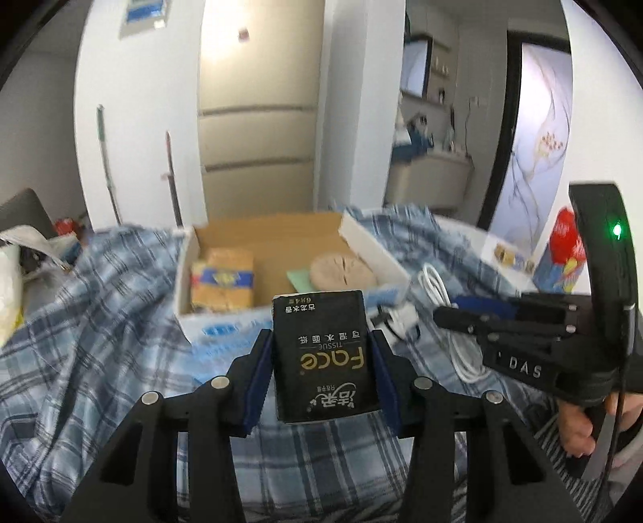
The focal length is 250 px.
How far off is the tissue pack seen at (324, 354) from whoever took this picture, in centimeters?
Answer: 10.7 cm
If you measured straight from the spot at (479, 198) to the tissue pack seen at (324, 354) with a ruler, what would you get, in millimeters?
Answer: 2147 mm
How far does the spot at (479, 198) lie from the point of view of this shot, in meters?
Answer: 1.683 m
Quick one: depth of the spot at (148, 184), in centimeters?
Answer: 120.3 cm
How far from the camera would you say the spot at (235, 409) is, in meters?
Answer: 0.065 m
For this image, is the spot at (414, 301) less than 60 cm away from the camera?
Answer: Yes
